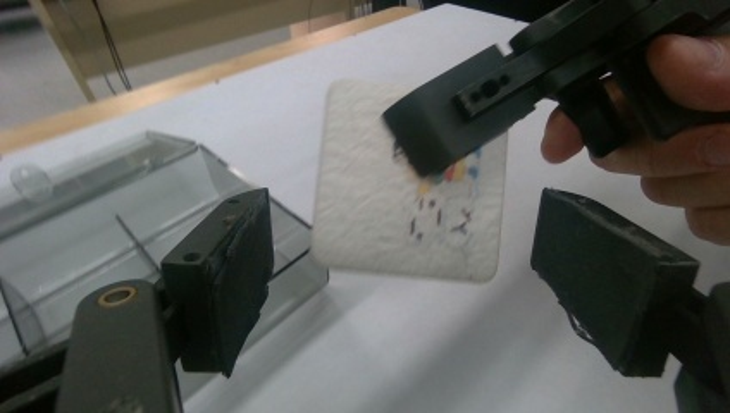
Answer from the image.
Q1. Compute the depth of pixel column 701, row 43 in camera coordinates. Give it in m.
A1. 0.105 metres.

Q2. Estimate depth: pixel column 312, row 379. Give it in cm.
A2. 17.2 centimetres.

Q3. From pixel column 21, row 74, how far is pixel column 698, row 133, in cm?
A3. 257.3 centimetres.

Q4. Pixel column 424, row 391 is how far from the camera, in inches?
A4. 6.6 inches.

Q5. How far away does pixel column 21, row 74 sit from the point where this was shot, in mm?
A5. 1838 millimetres.

